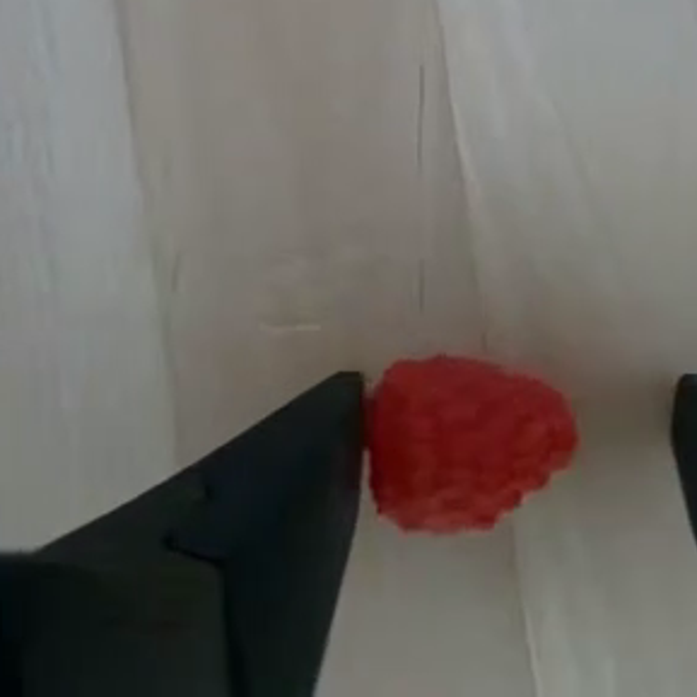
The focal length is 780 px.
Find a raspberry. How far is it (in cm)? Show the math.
Pixel: (469, 442)
Endpoints: (367, 444), (577, 444)
Apparent size = 577 - 367 = 210 px
Real size ~ 2.7 cm
Distance from the camera = focal length * real size / apparent size = 780 * 2.7 / 210 = 10.0 cm
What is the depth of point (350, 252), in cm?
11.3
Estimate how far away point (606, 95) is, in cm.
11.0
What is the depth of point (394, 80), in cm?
11.2
